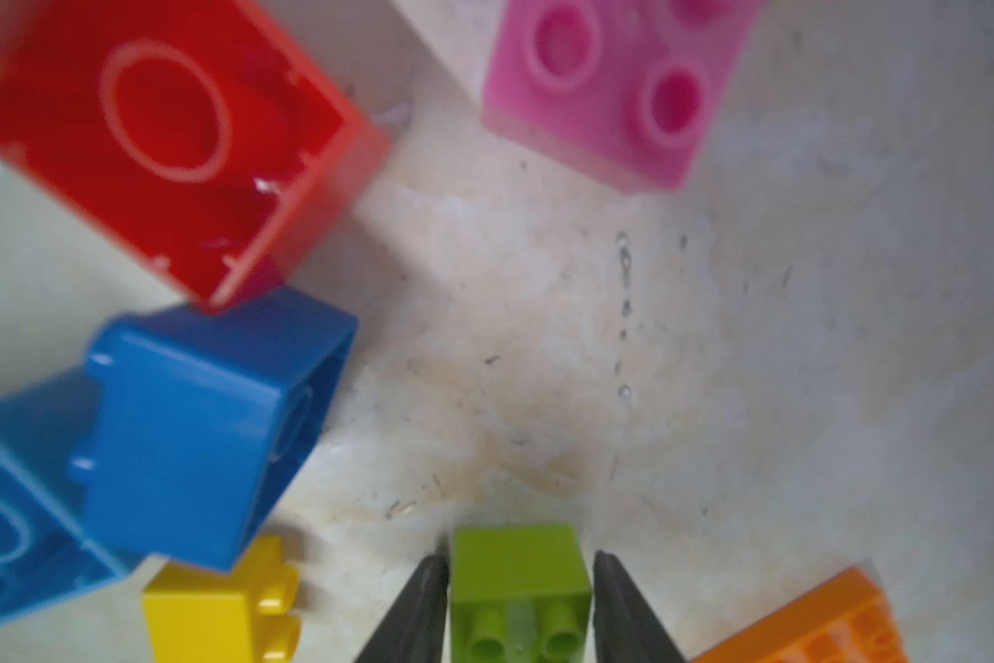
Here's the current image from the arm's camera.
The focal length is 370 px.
Q: Of the statements the lime brick at (519,578) is nearer or the small blue brick at (200,425) is nearer, regarding closeness to the lens, which one is an error?
A: the lime brick is nearer
Q: If this scene were split into depth-ordered layers for compositing, would the layer for the lime brick at (519,578) sit below the layer for the small blue brick at (200,425)?
A: yes
Q: If this photo were mirrored side-to-side, on which side of centre would the small blue brick at (200,425) be: left or right?
A: right
